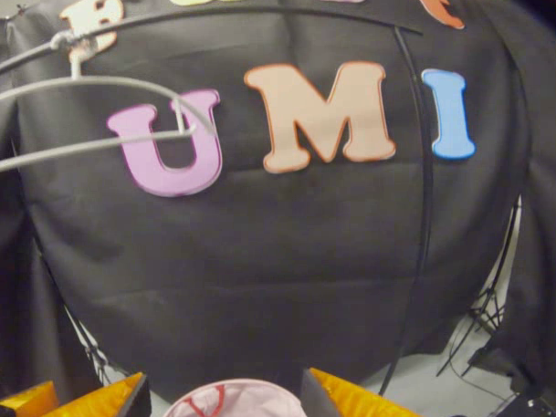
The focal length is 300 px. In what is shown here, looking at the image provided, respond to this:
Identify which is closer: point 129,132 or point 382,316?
point 129,132

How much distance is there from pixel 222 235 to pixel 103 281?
37.5cm

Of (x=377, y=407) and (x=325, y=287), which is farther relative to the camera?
(x=325, y=287)

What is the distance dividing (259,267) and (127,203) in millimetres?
402

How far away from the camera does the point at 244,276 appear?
76.1 cm

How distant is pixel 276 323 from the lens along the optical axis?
794mm

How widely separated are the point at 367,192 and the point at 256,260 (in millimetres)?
359

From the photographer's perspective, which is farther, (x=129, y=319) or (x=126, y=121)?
(x=129, y=319)

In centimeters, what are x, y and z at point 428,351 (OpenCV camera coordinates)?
(74.5, 68.9, 107.1)

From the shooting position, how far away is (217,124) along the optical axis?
26.05 inches

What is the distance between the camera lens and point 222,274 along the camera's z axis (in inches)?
29.59

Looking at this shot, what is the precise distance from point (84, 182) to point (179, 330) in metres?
0.56

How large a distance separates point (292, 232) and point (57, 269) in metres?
0.68

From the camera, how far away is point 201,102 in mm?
638

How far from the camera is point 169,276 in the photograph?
0.73 meters

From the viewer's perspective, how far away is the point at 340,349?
84.8 cm

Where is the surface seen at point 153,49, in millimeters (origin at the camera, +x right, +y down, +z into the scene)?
(-277, -479, 590)

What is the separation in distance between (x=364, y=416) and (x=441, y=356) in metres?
1.43

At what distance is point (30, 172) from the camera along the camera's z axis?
58.6 centimetres

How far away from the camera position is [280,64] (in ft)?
2.07

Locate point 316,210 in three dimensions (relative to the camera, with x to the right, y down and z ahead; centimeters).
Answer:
(9.9, 0.3, 74.5)
